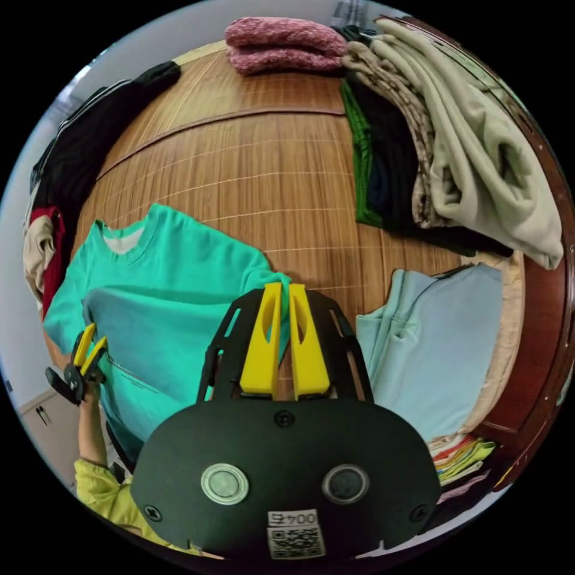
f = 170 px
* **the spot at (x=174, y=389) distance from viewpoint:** 319 mm.
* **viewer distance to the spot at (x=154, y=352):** 309 mm.
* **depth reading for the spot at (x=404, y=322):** 234 mm.
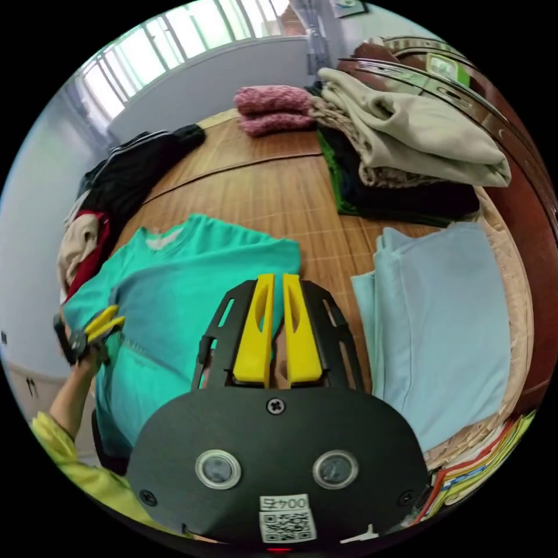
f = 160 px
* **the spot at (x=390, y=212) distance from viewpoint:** 324 mm.
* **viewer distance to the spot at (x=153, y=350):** 347 mm.
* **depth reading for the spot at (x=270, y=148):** 519 mm.
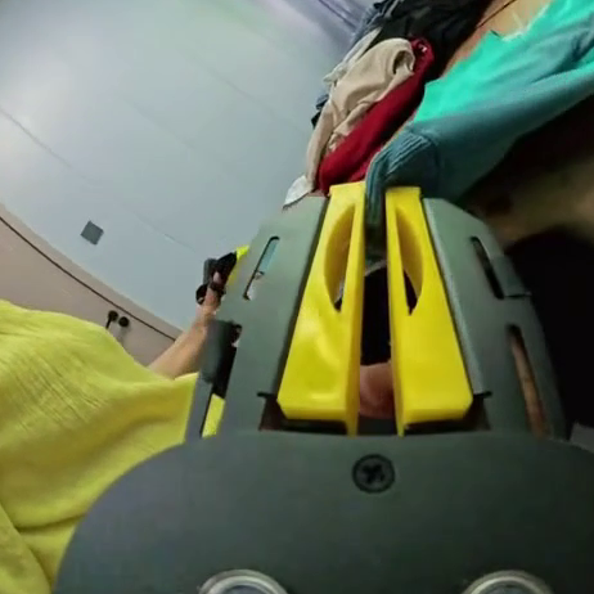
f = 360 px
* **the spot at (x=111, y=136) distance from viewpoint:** 2636 mm.
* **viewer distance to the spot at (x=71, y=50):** 2425 mm.
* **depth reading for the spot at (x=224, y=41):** 2924 mm.
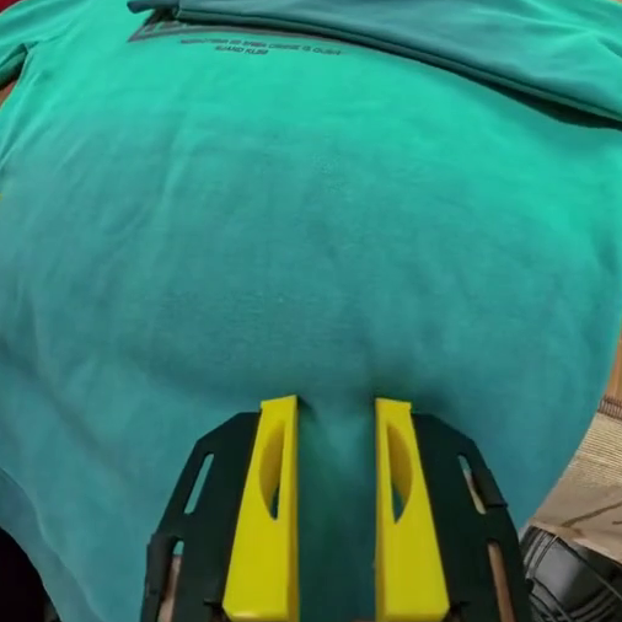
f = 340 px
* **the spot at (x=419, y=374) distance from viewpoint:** 207 mm.
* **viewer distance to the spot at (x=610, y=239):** 198 mm.
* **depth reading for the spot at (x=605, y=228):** 201 mm.
